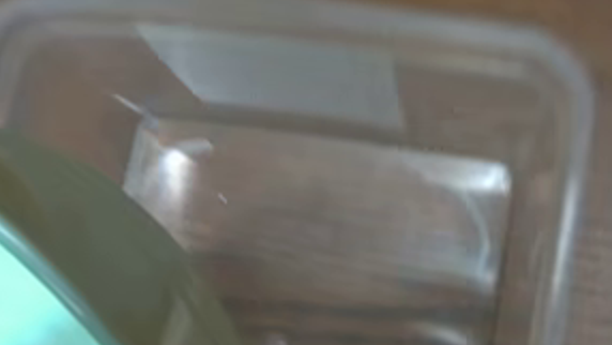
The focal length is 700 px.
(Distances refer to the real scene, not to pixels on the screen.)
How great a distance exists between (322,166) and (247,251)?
0.047 m

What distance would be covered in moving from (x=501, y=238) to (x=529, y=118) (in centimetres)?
4.7

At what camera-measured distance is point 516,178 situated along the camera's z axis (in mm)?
265

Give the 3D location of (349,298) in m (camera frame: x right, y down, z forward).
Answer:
(0.017, 0.049, 0.270)

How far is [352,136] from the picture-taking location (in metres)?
0.282

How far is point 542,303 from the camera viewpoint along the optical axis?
254 mm

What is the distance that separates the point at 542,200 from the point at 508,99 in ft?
0.133

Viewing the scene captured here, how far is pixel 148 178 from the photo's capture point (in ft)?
0.988

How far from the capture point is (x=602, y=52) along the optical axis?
0.879 feet

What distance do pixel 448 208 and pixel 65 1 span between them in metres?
0.155

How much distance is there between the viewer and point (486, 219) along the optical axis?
0.264m

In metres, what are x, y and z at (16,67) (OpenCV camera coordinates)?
(-0.092, -0.033, 0.214)

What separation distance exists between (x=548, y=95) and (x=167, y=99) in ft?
0.496

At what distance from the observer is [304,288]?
0.275m

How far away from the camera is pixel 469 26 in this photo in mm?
282

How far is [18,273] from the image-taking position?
111 millimetres

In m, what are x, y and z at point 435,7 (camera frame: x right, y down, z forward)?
(0.051, -0.066, 0.287)
